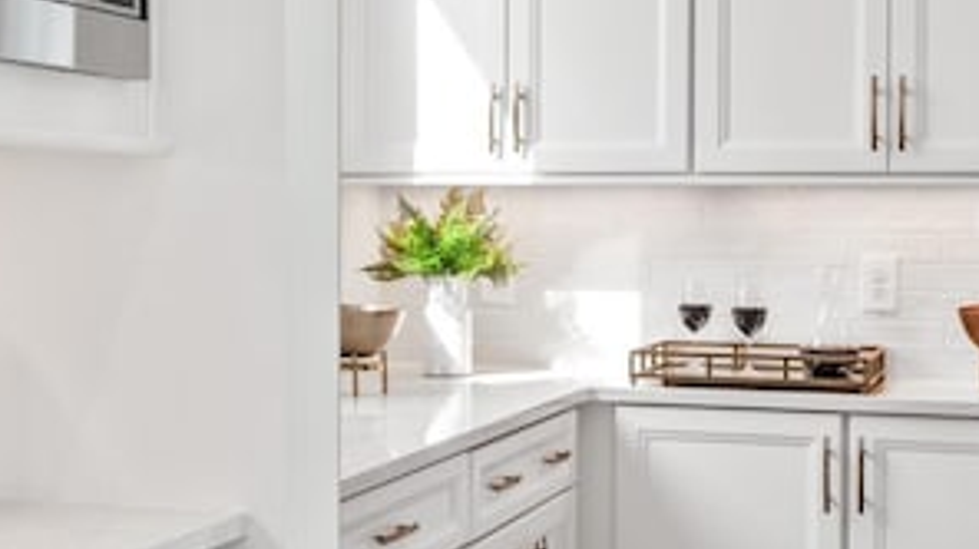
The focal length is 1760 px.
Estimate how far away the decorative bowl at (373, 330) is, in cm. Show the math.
Edges: (339, 320), (399, 320)
Actual size ≈ 12.0 cm
Apparent size = 399 - 339 = 60 px
Depth = focal length · actual size / apparent size = 1760 · 12.0 / 60 = 352.0 cm
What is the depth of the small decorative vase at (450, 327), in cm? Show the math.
Edges: (447, 277), (447, 377)
Actual size ≈ 22.5 cm
Apparent size = 377 - 277 = 100 px
Depth = focal length · actual size / apparent size = 1760 · 22.5 / 100 = 396.0 cm
